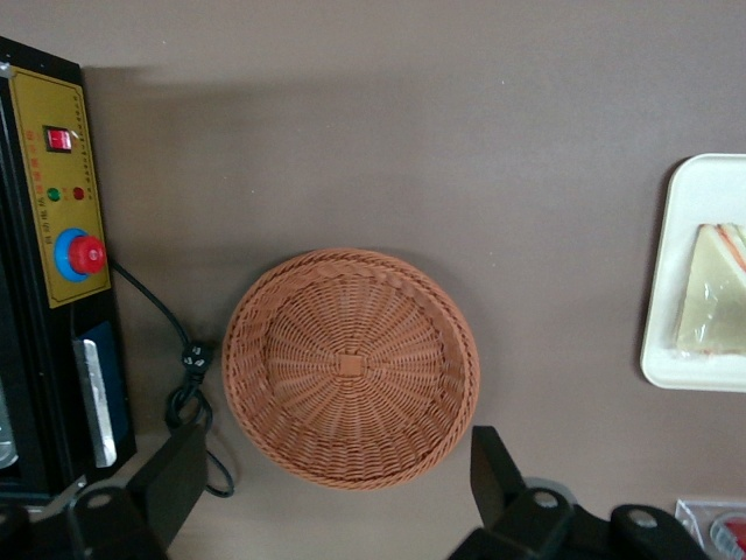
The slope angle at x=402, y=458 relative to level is 47°.
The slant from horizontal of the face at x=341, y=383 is 1°.
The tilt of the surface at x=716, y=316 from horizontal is 2°.
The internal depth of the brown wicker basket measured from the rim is 4.5 centimetres.
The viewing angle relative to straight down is 13°.
